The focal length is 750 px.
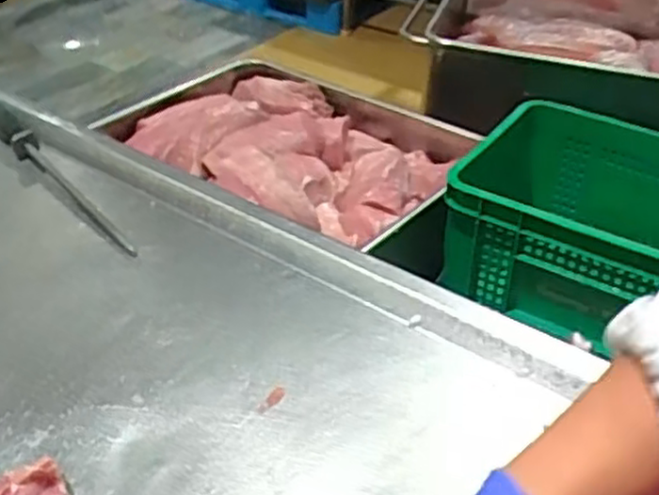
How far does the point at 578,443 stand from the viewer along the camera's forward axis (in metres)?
0.40

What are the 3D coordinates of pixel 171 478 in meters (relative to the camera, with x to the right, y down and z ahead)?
(-0.135, 0.198, 0.647)

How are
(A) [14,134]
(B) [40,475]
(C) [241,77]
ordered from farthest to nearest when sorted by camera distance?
(C) [241,77] → (A) [14,134] → (B) [40,475]

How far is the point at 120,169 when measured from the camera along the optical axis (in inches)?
39.38

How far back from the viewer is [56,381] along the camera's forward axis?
72.8cm

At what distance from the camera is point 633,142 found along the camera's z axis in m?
1.36

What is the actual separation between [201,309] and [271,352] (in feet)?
0.33

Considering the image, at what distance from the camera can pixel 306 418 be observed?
695 millimetres

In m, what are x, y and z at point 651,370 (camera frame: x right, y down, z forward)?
(0.161, 0.061, 0.379)

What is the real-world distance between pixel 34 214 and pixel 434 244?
24.63 inches

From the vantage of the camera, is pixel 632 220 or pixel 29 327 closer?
pixel 29 327

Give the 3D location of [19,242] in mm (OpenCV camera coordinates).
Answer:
(-366, -6, 885)

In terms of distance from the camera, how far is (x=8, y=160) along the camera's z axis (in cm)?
102.6

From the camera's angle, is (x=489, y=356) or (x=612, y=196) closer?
(x=489, y=356)

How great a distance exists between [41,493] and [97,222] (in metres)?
0.40

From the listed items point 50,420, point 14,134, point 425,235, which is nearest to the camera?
point 50,420

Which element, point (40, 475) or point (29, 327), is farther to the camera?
point (29, 327)

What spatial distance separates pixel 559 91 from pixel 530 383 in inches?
53.22

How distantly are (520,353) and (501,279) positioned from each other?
0.50m

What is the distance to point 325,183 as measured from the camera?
1.31 m

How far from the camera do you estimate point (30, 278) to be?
84.7 centimetres

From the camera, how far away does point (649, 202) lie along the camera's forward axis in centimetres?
141.5

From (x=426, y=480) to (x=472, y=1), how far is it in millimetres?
2034
